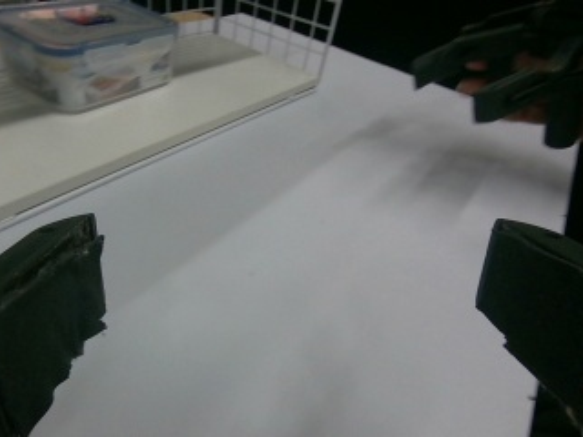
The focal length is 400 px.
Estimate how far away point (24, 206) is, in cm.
21.7
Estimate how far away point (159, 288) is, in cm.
20.0
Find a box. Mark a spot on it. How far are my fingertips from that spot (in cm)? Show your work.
Where the fingertips would meet: pixel (287, 245), depth ≈ 11.4 cm
Box: pixel (84, 50), depth ≈ 26.2 cm
Forward = object depth - fingertip depth = 26.2 - 11.4 = 14.8 cm
Right of the fingertips ≈ -12.2 cm
Down from the fingertips ≈ -12.0 cm
Total distance = √(forward² + right² + down²) = √(14.8² + (-12.2)² + (-12.0)²) = 22.6 cm
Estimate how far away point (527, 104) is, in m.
0.253
